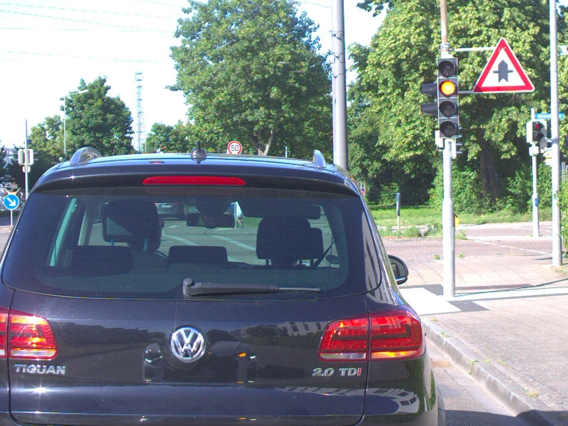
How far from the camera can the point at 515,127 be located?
49.0 meters

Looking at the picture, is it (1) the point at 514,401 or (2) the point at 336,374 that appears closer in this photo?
(2) the point at 336,374

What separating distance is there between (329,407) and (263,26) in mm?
61559

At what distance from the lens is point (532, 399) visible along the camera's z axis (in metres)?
10.1

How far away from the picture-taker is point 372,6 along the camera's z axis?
52.5 metres

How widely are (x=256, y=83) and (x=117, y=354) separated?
207ft

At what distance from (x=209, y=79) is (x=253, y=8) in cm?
507

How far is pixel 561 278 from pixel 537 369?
1071 cm

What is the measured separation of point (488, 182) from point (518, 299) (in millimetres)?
37881

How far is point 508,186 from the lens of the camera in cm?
5205

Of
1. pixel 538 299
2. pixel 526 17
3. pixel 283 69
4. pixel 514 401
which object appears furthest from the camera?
pixel 283 69

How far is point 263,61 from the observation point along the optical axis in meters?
66.1

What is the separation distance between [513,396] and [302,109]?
57682mm

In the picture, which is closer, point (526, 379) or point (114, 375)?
point (114, 375)

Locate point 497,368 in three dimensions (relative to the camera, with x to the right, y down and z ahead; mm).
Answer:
(1730, 1251, 11587)

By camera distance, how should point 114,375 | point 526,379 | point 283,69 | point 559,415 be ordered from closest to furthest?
point 114,375, point 559,415, point 526,379, point 283,69

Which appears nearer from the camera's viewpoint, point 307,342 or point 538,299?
point 307,342

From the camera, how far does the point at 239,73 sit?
66638 millimetres

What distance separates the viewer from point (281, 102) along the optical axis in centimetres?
6872

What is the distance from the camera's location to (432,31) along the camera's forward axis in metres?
49.4

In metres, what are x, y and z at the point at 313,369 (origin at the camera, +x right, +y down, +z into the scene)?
(0.10, 0.51, 4.71)

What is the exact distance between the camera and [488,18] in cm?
4906

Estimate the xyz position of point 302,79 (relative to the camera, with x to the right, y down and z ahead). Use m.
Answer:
(0.89, -6.25, 67.08)
